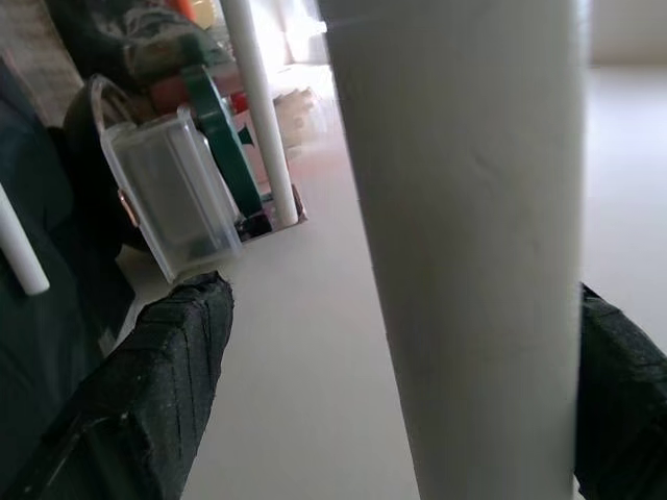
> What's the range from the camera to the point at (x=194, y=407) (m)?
I'd say 0.077 metres.
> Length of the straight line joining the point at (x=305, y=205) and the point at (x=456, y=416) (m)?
It's about 0.889 metres.
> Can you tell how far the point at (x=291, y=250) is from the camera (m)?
0.808 metres or so.
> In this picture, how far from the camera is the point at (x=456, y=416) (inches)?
That's 2.8 inches.
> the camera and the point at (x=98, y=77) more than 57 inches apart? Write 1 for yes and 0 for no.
0
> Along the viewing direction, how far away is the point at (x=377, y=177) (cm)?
About 6.2 centimetres.
